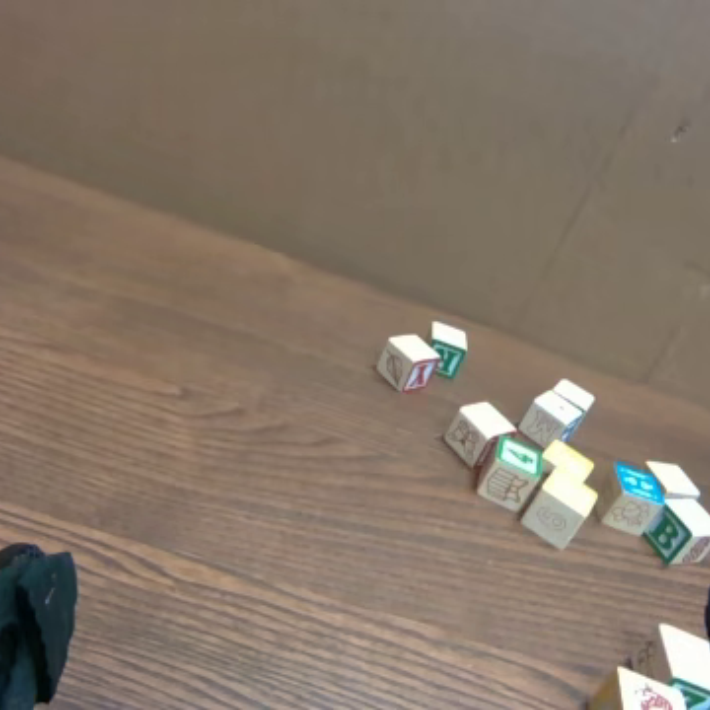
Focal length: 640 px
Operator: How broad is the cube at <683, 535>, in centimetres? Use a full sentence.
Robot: The cube at <683, 535> has a width of 4.0 cm.
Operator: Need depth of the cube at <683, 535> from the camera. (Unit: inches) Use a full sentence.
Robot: The cube at <683, 535> sits 15.8 in from the camera.
